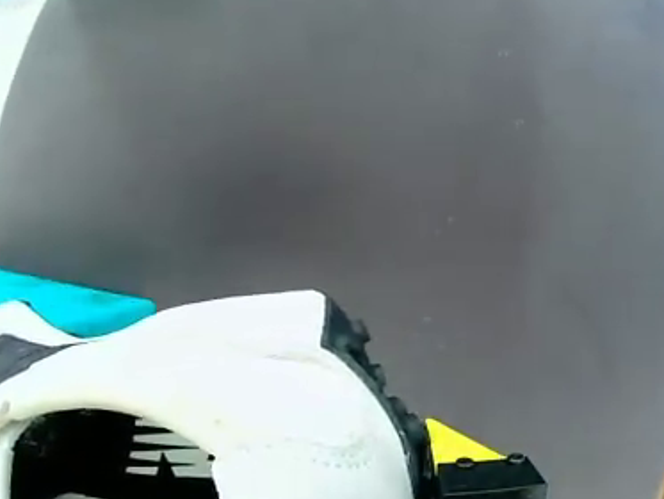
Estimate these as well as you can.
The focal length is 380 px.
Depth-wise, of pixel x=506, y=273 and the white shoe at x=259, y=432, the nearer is the white shoe at x=259, y=432.
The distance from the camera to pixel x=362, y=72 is 12.5 inches.
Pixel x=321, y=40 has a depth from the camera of 12.6 inches.
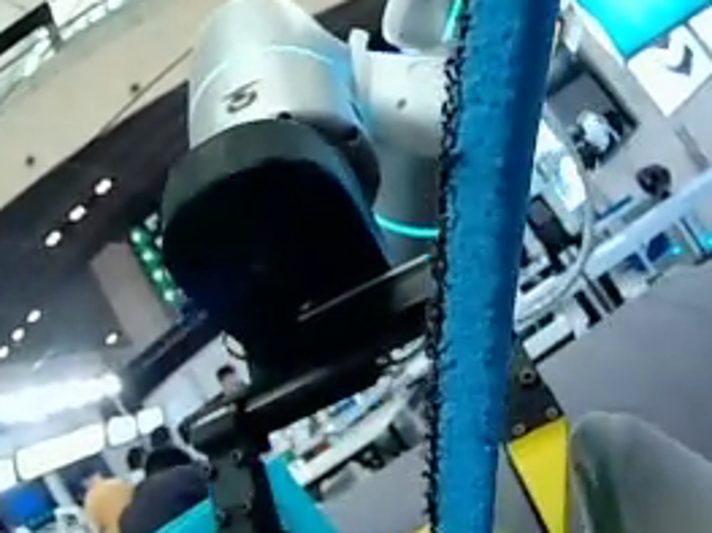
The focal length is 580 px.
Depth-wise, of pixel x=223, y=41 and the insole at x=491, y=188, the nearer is the insole at x=491, y=188.
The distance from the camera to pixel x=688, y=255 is 157.7 inches.
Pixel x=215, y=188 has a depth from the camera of 6.7 inches.
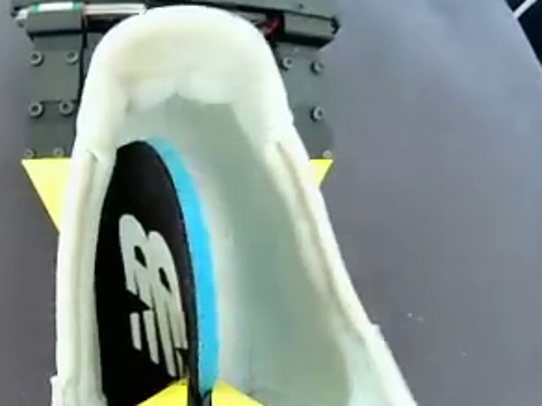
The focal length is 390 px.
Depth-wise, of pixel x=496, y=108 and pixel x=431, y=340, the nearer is pixel x=431, y=340.
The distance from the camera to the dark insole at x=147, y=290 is 4.4 inches.
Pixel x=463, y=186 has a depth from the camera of 9.4 inches.
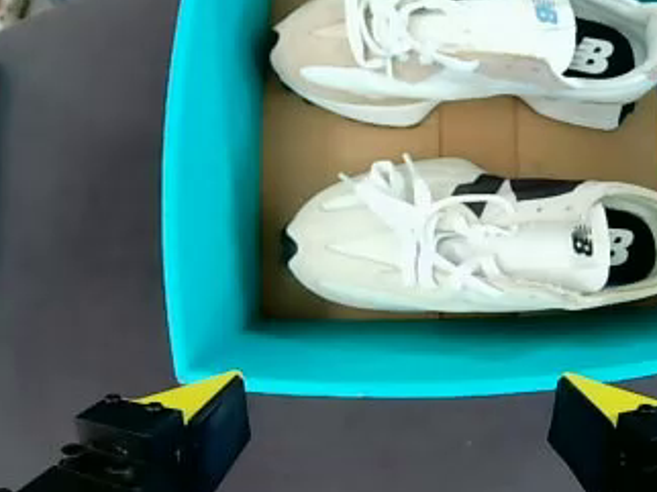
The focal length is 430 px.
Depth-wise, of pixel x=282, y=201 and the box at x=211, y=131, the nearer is the box at x=211, y=131.
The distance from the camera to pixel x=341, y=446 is 13.9 inches.
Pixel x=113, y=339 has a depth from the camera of 15.1 inches.
